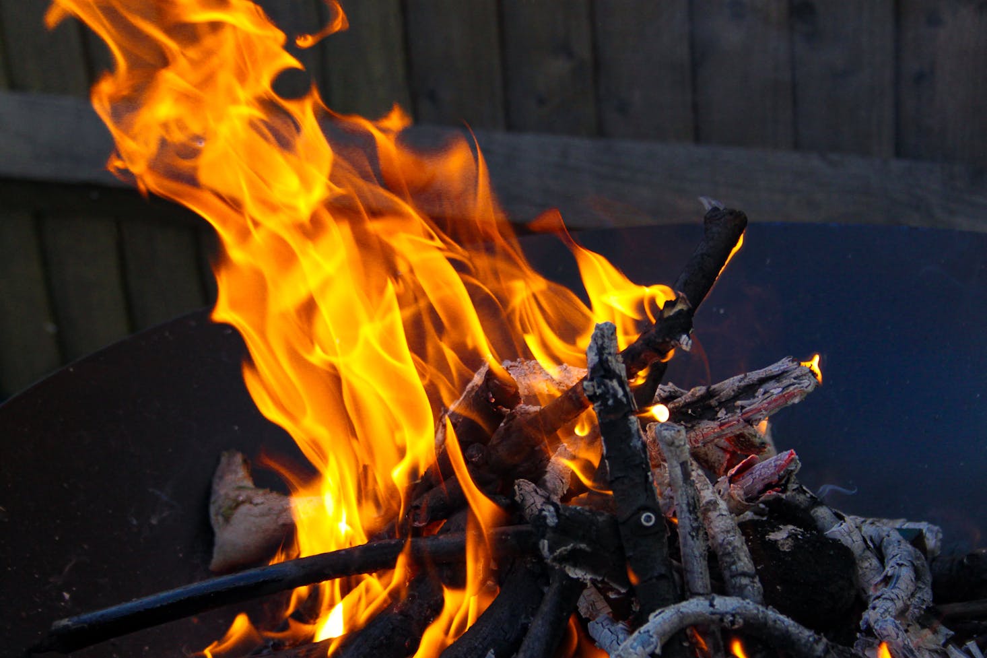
the log at (268, 585) observed depth (inches)	31.2
